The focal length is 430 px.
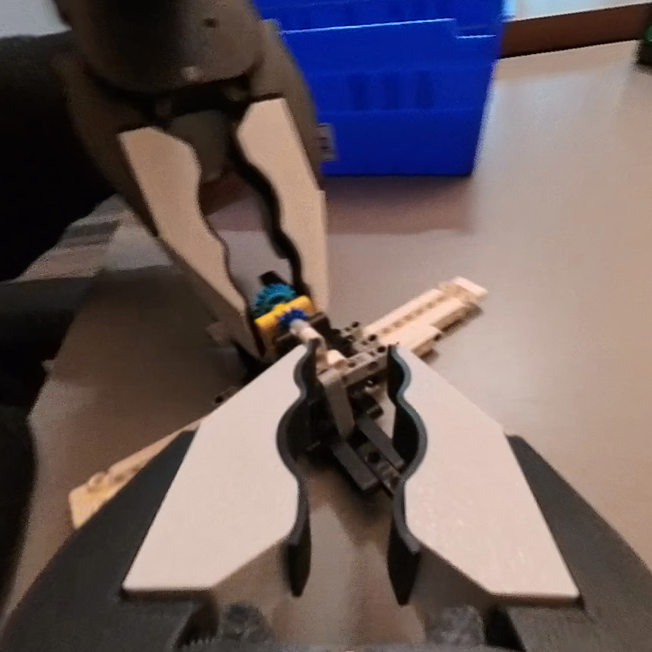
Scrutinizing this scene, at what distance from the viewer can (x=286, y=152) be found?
0.202 metres

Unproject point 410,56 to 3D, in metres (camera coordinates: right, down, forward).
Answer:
(0.059, -0.175, 0.310)

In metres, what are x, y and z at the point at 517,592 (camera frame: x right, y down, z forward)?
(0.028, 0.039, 0.056)

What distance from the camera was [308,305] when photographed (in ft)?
0.633

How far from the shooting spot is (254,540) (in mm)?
67

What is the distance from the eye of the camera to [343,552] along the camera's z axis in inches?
6.40

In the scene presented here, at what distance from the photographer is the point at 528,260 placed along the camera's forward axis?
10.89 inches

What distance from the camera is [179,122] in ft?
0.670

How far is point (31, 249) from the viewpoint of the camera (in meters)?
0.324

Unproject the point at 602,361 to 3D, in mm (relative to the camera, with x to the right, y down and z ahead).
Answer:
(144, 19, 211)

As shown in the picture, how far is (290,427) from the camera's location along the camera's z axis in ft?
0.315

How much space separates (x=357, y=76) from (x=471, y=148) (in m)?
0.098

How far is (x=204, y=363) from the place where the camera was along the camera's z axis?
0.826 ft
